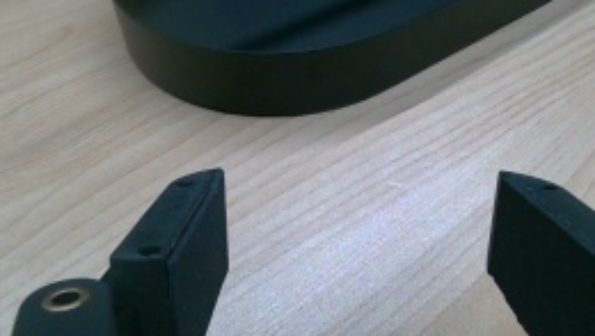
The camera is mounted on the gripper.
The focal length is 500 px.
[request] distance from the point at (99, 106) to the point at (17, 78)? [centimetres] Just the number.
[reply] 4.4
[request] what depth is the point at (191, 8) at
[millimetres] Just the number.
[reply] 247
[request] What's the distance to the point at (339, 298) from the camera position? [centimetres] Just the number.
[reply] 14.8
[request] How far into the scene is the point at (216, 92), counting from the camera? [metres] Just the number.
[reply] 0.193
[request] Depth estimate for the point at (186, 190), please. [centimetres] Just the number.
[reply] 9.1
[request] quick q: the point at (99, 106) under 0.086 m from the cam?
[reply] No
